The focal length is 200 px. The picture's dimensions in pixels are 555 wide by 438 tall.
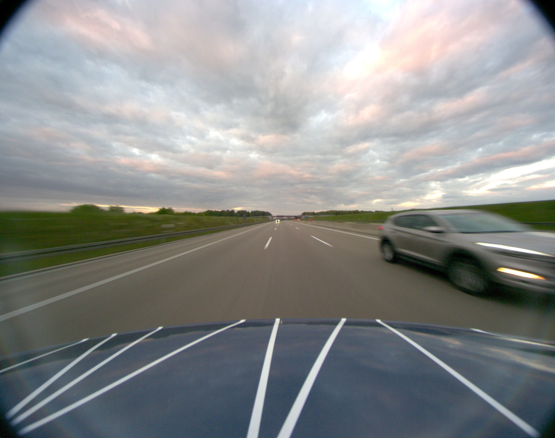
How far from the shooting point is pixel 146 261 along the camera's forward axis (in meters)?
8.58

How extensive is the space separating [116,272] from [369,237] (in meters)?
9.23

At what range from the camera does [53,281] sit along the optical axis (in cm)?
592

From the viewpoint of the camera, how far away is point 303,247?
1109cm

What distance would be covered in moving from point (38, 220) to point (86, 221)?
2.28m

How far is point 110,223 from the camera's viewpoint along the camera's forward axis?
14635mm

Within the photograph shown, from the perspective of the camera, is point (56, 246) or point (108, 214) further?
point (108, 214)

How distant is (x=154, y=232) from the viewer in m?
17.5

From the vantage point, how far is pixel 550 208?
75.3 ft

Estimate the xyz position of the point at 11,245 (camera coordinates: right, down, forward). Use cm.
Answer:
(-1194, 119, 880)

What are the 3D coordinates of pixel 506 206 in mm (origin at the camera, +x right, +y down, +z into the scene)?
(33096, -1746, 28214)

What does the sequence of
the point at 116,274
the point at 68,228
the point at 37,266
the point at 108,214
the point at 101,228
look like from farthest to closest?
the point at 108,214 → the point at 101,228 → the point at 68,228 → the point at 37,266 → the point at 116,274

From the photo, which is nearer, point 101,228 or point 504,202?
point 101,228

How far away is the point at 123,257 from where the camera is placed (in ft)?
31.9

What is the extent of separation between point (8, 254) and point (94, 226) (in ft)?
15.3

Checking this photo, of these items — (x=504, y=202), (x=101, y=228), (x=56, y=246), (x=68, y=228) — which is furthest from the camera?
(x=504, y=202)

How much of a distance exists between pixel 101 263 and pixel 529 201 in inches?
1806

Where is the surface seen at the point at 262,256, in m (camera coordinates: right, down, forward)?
(-0.70, 1.69, 8.83)

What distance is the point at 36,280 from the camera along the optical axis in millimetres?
6117

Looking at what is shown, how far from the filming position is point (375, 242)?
7.08 metres

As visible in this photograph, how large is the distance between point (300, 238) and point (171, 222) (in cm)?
1480

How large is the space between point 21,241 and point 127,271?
7.18 m

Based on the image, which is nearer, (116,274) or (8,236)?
(116,274)
